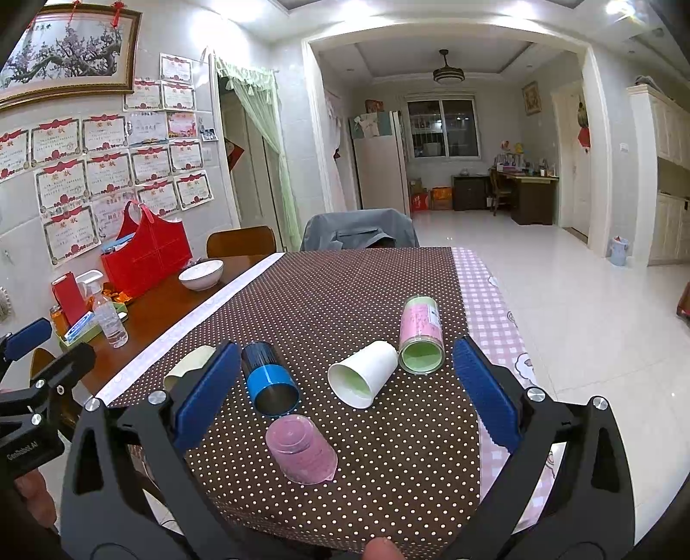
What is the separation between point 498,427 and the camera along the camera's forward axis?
6.5cm

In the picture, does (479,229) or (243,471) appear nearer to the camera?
(243,471)

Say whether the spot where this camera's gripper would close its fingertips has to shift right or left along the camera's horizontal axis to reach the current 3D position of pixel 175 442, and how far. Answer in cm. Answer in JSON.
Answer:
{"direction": "left", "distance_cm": 5.2}

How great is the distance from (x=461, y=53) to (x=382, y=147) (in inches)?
80.04

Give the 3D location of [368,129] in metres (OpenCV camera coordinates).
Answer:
(0.328, -2.024, 3.559)

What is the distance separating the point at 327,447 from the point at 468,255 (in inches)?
27.24

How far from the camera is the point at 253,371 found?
33.0 cm

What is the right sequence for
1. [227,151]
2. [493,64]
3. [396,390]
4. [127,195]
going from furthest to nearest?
[493,64] → [227,151] → [127,195] → [396,390]

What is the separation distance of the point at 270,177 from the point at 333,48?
6.256 feet

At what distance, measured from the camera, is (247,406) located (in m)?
0.339

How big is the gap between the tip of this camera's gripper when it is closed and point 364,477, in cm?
21.8

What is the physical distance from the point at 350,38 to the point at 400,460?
302.7 centimetres

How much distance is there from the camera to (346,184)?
11.011 feet

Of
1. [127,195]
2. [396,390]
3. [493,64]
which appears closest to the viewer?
[396,390]

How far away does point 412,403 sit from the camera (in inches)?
12.47

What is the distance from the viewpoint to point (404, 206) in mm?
3894

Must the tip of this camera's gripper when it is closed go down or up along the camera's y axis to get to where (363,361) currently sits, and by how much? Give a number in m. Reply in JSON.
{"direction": "down", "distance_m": 0.085}

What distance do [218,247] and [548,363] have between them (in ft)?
6.123

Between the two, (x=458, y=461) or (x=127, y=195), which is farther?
(x=127, y=195)

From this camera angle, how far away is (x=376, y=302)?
58.6 cm

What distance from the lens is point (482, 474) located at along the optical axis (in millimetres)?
192

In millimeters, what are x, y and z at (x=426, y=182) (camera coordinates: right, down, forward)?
(1536, -1600, 4761)

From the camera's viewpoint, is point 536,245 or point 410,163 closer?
point 536,245

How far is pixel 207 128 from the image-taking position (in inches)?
55.36

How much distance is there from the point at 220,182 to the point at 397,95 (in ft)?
13.408

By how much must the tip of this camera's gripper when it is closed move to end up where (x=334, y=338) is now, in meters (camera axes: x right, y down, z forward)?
(-0.024, 0.098, 0.358)

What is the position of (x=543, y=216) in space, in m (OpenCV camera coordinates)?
(2.906, -0.738, 3.086)
